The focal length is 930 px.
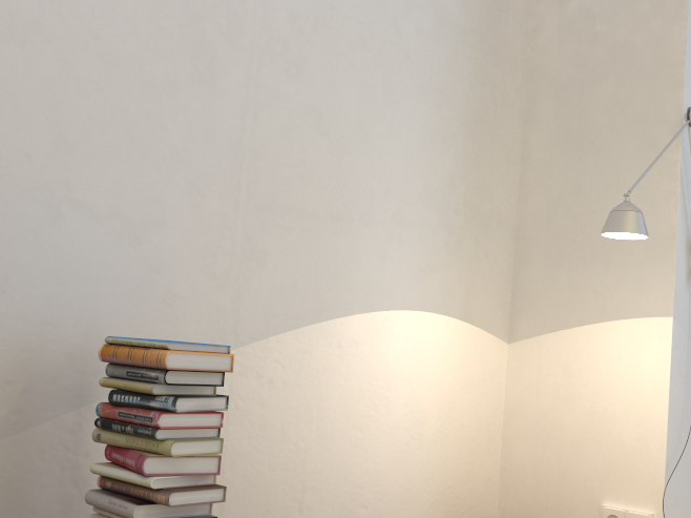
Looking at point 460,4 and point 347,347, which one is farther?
point 460,4

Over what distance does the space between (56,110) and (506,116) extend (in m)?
2.16

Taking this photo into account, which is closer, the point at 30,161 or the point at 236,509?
the point at 30,161

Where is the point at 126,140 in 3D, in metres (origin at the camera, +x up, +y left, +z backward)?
(0.32, 0.58, -2.49)

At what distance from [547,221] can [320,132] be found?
1290mm

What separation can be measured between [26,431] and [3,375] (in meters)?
0.15

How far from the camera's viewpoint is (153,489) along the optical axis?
2.05m

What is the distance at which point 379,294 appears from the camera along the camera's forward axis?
3.30 meters

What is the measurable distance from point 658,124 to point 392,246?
121 centimetres

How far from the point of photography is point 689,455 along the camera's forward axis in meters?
3.65

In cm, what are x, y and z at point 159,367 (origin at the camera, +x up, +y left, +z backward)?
(-24, 41, -204)

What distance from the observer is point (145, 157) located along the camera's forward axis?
2533mm

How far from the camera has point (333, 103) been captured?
311cm

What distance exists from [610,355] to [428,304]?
30.4 inches

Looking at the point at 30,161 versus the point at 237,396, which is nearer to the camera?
the point at 30,161

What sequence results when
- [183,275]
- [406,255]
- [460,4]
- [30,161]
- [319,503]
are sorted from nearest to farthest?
1. [30,161]
2. [183,275]
3. [319,503]
4. [406,255]
5. [460,4]

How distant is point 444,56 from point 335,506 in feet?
5.71

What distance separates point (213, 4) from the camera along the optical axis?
2720 mm

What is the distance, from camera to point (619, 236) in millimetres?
3120

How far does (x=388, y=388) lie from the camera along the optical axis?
334 cm

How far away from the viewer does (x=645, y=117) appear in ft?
12.1

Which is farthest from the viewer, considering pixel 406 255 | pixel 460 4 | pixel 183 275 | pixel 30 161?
pixel 460 4

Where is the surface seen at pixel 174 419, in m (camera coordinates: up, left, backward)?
(-0.36, 0.38, -2.06)
